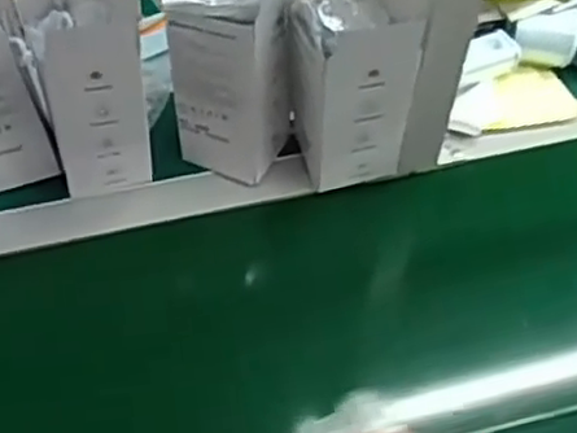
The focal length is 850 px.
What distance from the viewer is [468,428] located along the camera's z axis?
63.0cm

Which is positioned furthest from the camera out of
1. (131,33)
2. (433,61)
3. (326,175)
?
(326,175)

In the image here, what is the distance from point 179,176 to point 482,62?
0.30m

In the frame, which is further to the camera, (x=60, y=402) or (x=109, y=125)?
(x=60, y=402)

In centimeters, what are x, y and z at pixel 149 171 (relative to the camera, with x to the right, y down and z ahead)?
(-11.6, -3.7, 69.9)

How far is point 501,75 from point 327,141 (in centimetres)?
22.2

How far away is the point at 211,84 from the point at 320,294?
1.001 ft

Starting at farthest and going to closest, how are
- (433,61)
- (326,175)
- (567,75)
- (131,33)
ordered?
(567,75) > (326,175) > (433,61) > (131,33)

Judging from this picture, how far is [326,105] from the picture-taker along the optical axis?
2.056 ft

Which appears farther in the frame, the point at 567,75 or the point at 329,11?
the point at 567,75

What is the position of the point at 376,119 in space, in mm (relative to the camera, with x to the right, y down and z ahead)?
(68, -75, 663)

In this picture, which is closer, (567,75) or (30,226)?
(30,226)

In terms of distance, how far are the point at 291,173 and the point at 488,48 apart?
0.730ft

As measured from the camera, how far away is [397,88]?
0.63 m

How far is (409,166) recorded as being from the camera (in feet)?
2.40

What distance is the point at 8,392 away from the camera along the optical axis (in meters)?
0.80

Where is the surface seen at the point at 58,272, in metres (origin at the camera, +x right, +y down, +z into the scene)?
(-0.226, 0.056, 0.822)

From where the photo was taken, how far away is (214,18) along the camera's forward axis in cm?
59.8

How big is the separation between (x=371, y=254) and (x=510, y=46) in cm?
23.9

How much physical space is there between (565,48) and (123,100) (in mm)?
424

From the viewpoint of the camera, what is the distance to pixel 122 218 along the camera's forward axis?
742mm

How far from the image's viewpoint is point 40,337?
0.82 metres

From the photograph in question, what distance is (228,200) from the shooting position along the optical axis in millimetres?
748
